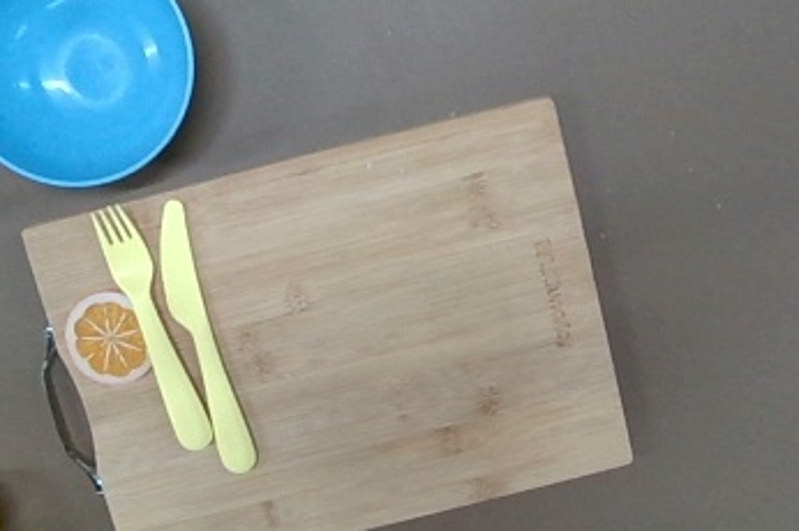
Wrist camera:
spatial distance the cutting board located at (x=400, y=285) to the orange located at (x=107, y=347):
0.181 m
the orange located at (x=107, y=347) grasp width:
0.048 m
